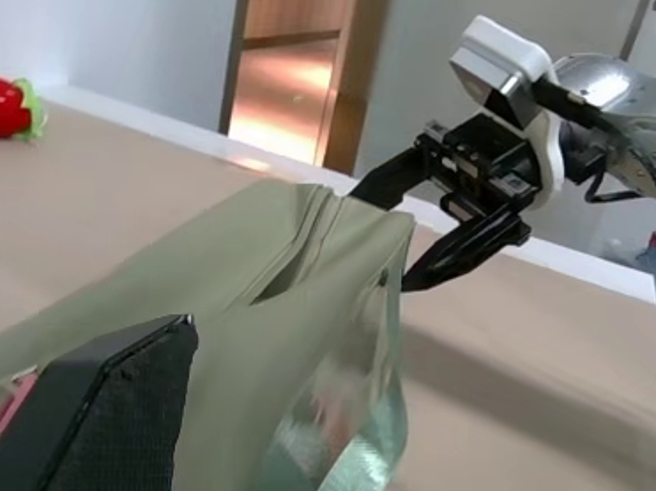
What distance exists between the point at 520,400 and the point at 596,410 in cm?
5.8

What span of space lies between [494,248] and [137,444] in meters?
0.306

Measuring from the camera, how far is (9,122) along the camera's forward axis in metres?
0.695

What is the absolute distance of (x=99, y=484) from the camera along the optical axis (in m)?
0.070

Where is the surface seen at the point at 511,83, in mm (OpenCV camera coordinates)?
(90, -78, 337)

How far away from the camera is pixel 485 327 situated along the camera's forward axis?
1.785ft

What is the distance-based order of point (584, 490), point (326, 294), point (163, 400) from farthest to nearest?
point (584, 490), point (326, 294), point (163, 400)

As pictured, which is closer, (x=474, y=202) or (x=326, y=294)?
(x=326, y=294)

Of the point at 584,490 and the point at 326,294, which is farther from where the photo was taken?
the point at 584,490

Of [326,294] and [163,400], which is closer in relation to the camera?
[163,400]

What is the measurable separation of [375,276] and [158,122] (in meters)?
0.696

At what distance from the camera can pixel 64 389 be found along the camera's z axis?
7.3 cm

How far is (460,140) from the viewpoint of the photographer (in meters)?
0.380

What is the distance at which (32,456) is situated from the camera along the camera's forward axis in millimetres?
63

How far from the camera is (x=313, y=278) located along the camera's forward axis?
0.209m

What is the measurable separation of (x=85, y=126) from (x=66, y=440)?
2.600ft

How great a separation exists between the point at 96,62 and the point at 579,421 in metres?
0.780

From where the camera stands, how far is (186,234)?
23.1 centimetres

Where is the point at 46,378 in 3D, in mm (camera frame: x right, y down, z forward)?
(-30, 14, 76)

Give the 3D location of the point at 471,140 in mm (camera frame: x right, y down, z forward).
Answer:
(78, -57, 377)

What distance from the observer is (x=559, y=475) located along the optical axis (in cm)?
38.6

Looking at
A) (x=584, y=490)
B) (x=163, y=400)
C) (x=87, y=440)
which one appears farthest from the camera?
(x=584, y=490)

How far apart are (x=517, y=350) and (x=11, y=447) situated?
489 mm
